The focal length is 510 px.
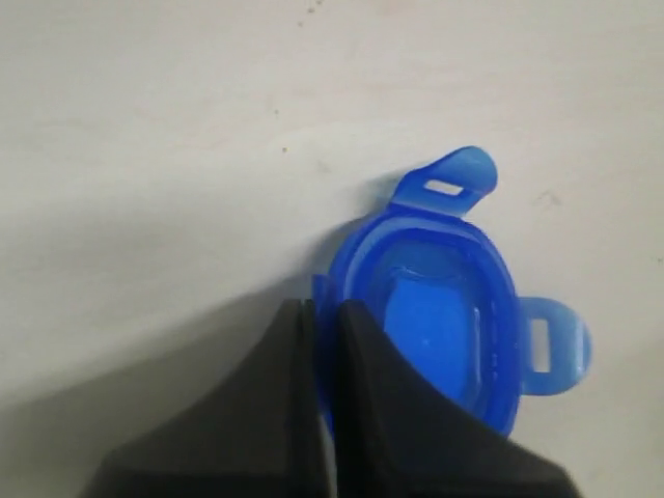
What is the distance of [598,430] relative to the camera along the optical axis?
0.644 feet

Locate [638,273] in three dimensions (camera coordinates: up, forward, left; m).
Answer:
(-0.019, 0.210, -0.126)

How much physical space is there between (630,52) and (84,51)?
0.210 metres

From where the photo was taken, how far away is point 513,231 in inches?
7.55

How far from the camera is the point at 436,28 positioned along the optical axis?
0.187 metres

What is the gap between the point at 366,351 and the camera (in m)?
0.090

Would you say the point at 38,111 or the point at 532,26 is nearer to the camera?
the point at 38,111

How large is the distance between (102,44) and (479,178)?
122 mm

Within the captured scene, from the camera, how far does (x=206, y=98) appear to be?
158 millimetres

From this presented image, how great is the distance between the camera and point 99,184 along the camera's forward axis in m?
0.147

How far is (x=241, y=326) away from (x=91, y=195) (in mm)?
57

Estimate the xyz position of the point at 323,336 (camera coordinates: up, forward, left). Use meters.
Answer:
(-0.022, 0.101, 0.001)

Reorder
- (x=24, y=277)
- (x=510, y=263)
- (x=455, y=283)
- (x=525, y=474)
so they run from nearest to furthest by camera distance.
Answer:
1. (x=525, y=474)
2. (x=24, y=277)
3. (x=455, y=283)
4. (x=510, y=263)

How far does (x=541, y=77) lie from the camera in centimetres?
20.1

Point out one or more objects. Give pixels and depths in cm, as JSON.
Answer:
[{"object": "lid", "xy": [446, 312], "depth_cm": 16.1}]

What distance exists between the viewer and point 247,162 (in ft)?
0.528

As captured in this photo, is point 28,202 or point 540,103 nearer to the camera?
point 28,202

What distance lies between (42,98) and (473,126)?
0.141m
